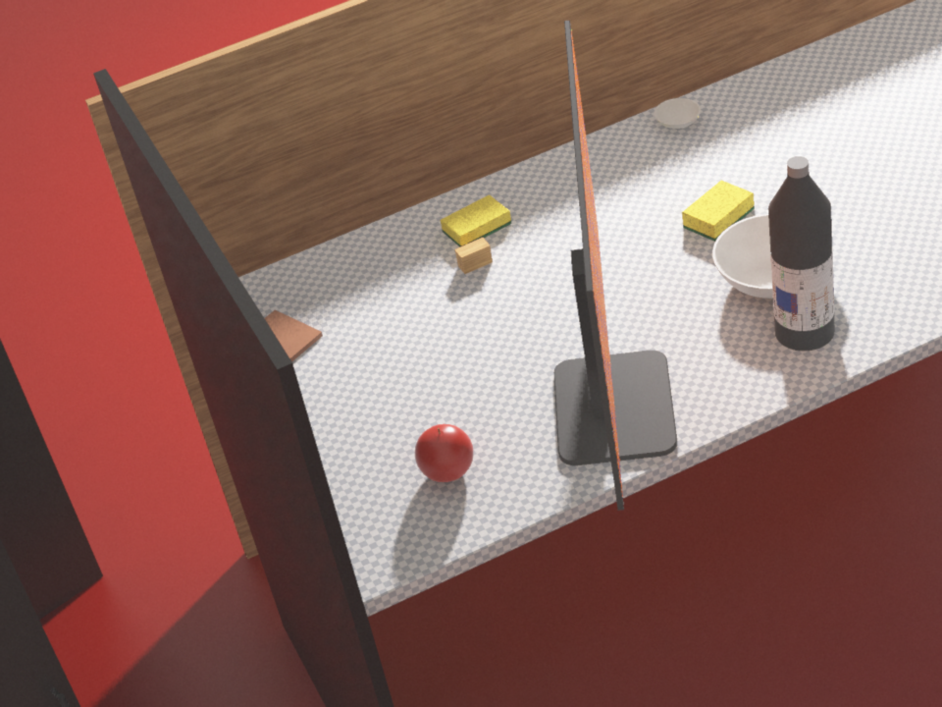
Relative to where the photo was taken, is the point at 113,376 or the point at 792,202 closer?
the point at 792,202

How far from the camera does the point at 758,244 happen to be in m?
2.828

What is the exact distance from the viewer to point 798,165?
8.135 ft

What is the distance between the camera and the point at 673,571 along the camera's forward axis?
348.5 centimetres

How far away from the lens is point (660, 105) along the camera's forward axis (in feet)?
10.330

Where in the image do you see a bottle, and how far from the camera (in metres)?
[802, 260], 2.544 metres

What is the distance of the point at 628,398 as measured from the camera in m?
2.625

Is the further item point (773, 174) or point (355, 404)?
point (773, 174)

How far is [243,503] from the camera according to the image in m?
3.248

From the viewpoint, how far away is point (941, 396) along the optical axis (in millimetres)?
3728

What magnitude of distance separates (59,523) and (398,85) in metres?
1.126

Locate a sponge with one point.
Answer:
(476,221)

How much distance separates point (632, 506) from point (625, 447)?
1099 mm

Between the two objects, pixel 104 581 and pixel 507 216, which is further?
pixel 104 581

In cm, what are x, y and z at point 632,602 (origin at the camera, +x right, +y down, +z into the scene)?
(30.9, 47.6, 344.4)

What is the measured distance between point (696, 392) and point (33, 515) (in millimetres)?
1500

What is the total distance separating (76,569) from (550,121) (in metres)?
1.316

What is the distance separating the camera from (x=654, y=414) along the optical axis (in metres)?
2.590

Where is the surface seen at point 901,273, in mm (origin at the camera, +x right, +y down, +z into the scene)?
(657, -122, 2752)
